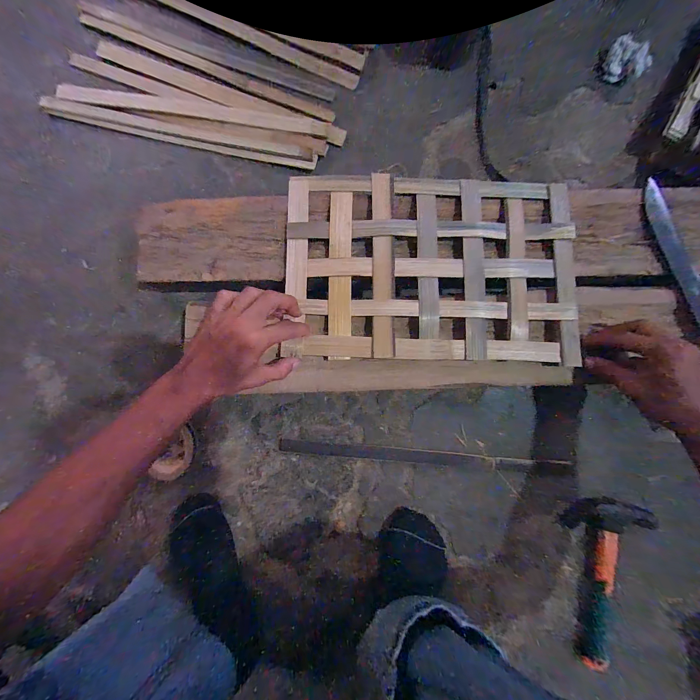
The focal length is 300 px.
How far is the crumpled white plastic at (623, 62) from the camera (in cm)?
40.7
